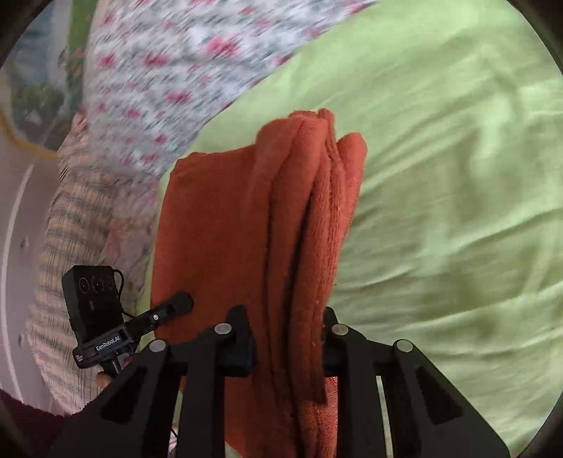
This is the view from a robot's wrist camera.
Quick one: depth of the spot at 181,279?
approx. 17 cm
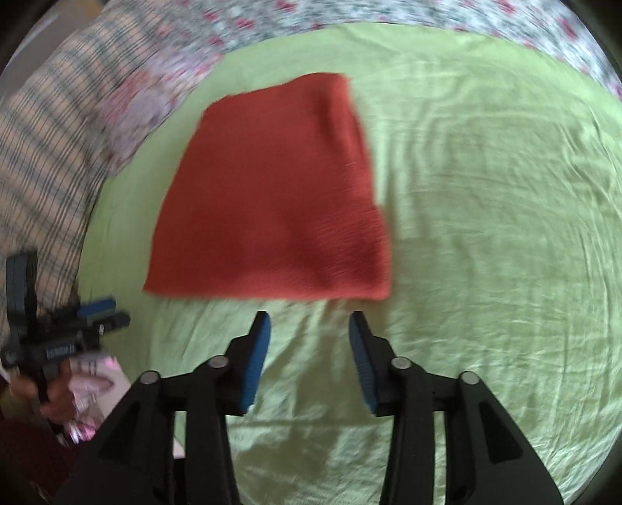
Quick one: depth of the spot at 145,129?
approx. 46 cm
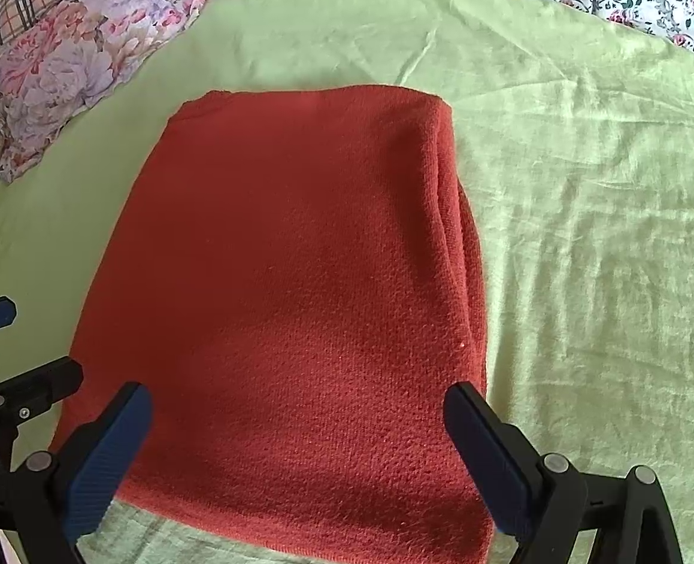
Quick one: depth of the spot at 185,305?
approx. 18 cm
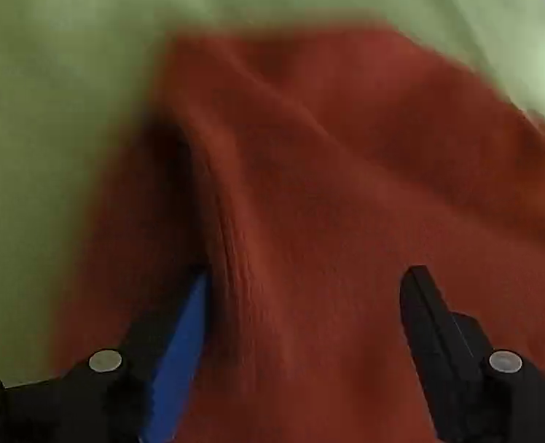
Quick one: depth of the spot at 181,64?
approx. 16 cm
